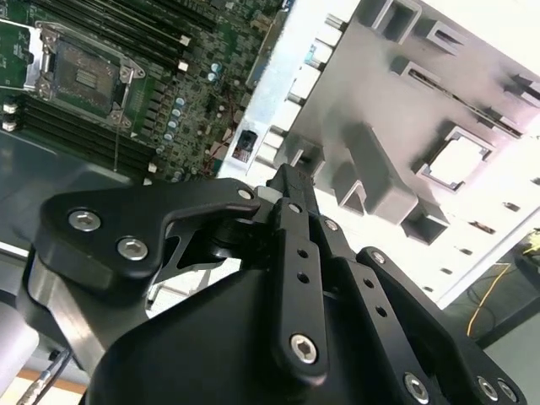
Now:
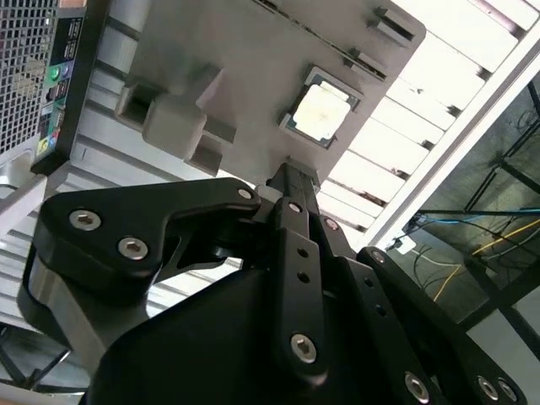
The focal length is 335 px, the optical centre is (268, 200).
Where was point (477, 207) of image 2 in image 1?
hidden
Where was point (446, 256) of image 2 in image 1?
hidden
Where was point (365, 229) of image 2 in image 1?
[471, 253]
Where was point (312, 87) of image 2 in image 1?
[451, 142]
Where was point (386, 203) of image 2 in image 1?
[495, 231]
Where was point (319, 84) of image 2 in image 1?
[457, 140]
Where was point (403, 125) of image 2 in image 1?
[521, 167]
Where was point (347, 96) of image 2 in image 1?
[480, 148]
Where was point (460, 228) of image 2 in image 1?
hidden
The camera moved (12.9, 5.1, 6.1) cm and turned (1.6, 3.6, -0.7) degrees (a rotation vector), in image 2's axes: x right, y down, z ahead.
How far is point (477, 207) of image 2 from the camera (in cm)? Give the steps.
Match in image 1: hidden, so can't triangulate
Estimated depth: about 131.5 cm
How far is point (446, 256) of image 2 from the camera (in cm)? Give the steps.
Match in image 1: hidden, so can't triangulate
Estimated depth: about 143.5 cm
